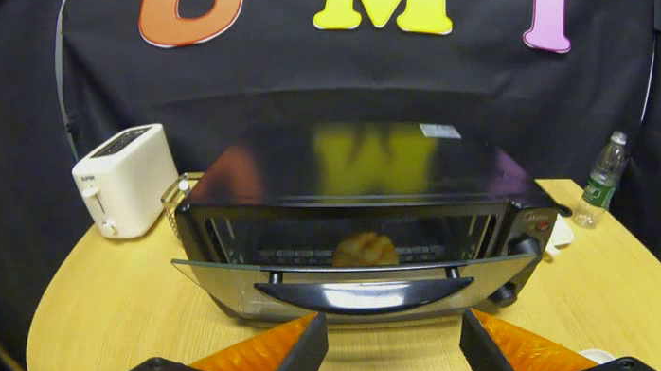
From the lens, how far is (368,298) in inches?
7.04

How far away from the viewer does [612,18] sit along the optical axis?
0.419m

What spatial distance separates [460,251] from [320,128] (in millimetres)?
230

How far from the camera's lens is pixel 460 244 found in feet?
0.915

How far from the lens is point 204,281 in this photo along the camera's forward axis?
196 mm

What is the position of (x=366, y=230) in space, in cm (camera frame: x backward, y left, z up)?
(-30.6, -3.7, -5.2)

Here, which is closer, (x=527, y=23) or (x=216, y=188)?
(x=216, y=188)

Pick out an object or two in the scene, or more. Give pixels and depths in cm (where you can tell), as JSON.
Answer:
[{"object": "dark curved door handle", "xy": [363, 293]}, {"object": "golden bun-like food", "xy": [365, 249], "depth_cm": 29.8}, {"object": "white toaster", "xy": [124, 181]}, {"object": "water bottle", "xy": [604, 181]}]

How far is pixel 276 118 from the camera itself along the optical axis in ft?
2.153

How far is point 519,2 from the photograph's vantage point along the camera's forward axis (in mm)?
499

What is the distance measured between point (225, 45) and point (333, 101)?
292mm

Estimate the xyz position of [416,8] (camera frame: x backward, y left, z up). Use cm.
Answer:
(-54.8, -16.2, 45.3)

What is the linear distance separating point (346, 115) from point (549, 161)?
0.579 meters

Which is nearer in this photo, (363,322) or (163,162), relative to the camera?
(363,322)

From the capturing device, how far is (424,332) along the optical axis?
279mm

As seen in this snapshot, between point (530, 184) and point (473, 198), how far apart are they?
0.229 feet

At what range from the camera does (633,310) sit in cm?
21.4

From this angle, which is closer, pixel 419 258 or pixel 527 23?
pixel 419 258
